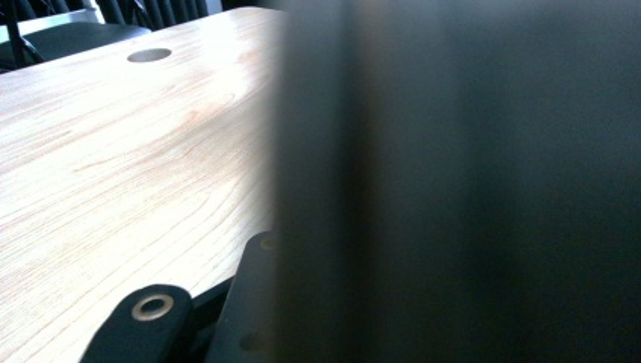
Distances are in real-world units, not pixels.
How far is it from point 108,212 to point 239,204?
0.243 ft

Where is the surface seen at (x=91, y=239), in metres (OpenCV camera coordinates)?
(-0.118, 0.030, 0.168)

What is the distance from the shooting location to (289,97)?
0.28 metres

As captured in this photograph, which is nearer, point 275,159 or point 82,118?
point 275,159

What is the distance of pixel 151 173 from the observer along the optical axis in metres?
0.21

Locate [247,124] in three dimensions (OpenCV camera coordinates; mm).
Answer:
(-57, -44, 255)

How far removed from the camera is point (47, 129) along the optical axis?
259mm

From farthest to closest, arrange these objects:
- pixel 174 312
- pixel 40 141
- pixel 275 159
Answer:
pixel 40 141 > pixel 275 159 > pixel 174 312

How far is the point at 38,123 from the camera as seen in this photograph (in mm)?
266

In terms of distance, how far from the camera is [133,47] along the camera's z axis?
1.355ft

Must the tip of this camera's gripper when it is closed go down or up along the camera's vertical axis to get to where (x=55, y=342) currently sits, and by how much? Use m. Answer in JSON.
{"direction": "down", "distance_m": 0.056}

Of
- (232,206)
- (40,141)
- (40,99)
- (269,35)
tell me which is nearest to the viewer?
(232,206)

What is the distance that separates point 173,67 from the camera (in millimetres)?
357

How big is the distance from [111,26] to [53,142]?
3.808 ft

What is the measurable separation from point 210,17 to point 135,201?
1.426ft

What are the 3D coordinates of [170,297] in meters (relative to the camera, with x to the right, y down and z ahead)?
(-0.028, 0.021, 0.060)

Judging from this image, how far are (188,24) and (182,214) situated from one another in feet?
1.38

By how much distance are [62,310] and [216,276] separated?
64 mm

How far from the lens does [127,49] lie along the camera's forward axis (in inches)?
16.14

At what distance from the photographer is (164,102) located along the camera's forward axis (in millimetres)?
290

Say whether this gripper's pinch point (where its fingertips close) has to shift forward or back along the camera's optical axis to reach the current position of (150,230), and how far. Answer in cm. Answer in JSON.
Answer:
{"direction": "forward", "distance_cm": 5.9}

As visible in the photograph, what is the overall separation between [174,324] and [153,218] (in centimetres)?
13.9

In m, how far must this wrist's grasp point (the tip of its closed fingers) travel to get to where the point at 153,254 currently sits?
0.11

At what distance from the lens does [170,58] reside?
38.1cm

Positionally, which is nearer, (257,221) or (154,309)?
(154,309)

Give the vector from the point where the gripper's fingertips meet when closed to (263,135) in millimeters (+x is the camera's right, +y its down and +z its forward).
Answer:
(-51, -42, 129)

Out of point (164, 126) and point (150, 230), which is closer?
point (150, 230)
